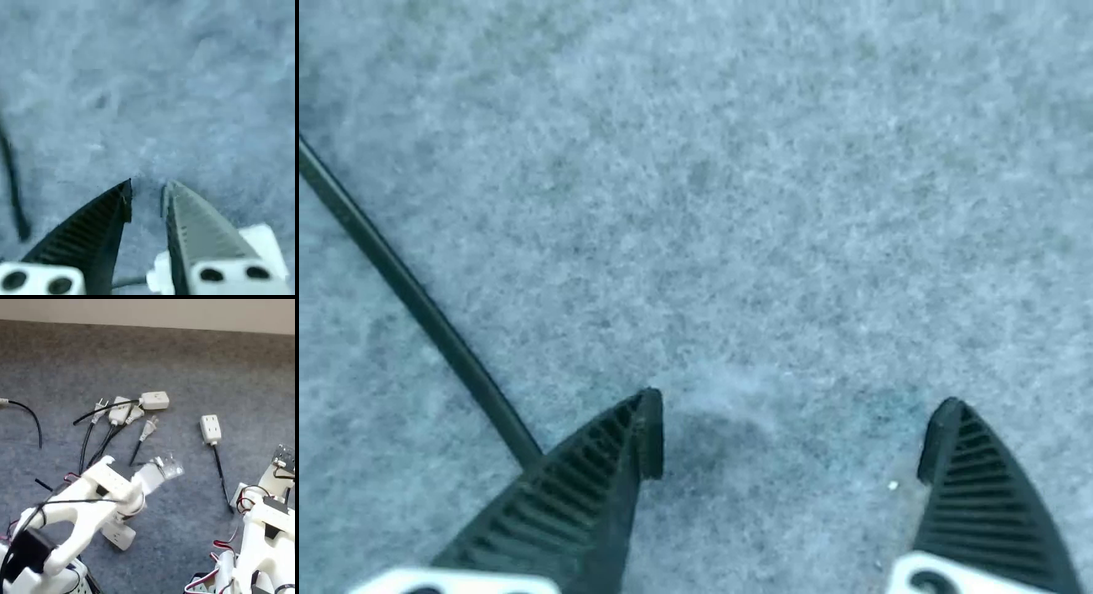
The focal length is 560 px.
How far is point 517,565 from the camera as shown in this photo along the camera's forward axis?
0.075 m

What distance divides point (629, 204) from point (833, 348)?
0.178ft

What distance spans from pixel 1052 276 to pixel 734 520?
0.087 meters

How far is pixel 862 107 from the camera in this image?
121 mm

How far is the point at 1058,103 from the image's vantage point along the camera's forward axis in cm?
12.0

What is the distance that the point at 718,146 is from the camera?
0.121m

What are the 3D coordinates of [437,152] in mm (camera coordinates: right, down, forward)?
(-60, -32, 122)

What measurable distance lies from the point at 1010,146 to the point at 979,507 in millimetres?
76

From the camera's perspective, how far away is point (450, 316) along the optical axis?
4.84 inches

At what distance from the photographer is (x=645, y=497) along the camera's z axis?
0.124m

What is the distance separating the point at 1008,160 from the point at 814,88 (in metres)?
0.044

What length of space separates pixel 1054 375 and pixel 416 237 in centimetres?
14.2

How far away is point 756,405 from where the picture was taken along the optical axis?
0.402ft

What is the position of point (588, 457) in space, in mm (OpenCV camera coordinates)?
(-21, 28, 96)

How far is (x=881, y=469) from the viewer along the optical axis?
0.123 meters

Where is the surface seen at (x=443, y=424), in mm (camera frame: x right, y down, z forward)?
(-59, 28, 124)

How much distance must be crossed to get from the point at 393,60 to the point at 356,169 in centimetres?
2.5

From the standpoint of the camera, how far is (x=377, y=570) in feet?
0.411
